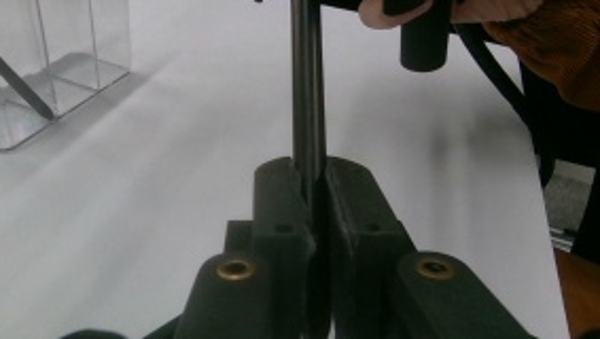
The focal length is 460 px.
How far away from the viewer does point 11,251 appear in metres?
0.199

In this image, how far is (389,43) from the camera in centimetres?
47.3

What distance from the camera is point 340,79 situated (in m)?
0.393

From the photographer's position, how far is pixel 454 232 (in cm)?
26.2

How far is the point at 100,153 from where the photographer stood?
264mm

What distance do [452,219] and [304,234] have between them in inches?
8.27

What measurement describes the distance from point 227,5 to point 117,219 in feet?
1.094

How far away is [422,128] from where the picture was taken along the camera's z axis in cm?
34.8

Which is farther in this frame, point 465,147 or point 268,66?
point 268,66

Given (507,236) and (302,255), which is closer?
(302,255)

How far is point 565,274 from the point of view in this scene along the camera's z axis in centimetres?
34.7

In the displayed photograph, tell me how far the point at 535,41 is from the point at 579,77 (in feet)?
0.132

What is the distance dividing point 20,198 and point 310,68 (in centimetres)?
19.4

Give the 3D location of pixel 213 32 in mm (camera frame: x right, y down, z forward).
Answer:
(-82, -129, 428)

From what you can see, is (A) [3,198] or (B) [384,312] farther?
(A) [3,198]

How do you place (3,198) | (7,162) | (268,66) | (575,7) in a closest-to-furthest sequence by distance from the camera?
(3,198) < (7,162) < (575,7) < (268,66)

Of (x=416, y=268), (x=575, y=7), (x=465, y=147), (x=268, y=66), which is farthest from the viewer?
(x=268, y=66)

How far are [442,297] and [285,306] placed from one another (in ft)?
0.086

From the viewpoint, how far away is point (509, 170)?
1.056 ft

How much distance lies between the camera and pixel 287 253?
79 mm

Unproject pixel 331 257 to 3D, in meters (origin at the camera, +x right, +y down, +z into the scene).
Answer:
(0.006, 0.017, 0.091)

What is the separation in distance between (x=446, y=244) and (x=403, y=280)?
7.66 inches

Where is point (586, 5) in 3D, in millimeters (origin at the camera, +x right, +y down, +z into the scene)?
(165, -95, 277)
